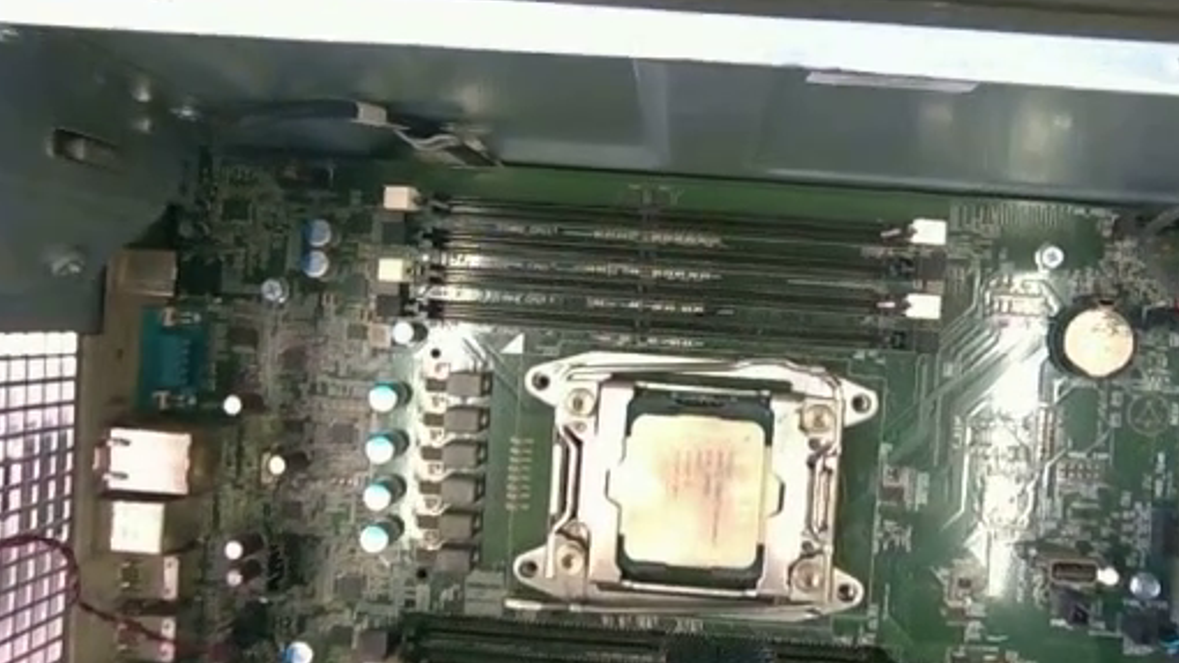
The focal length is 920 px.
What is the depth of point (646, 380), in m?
0.27
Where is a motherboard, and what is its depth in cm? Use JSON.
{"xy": [539, 433], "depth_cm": 27.4}
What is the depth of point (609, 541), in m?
0.27
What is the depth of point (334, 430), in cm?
27.5
